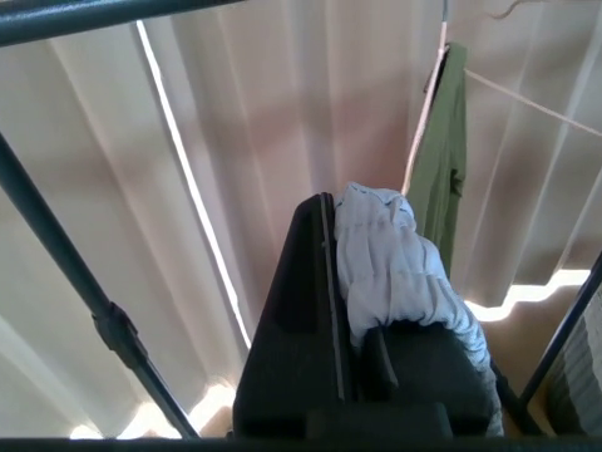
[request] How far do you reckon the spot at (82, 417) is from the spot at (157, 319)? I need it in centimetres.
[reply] 41.3 cm
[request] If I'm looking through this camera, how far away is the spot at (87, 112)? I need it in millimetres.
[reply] 569 mm
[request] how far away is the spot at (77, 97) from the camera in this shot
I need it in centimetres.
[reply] 55.2 cm
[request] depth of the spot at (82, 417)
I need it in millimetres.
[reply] 1021 mm
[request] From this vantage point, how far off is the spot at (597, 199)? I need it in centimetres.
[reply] 94.2 cm
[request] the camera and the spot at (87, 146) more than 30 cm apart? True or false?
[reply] true
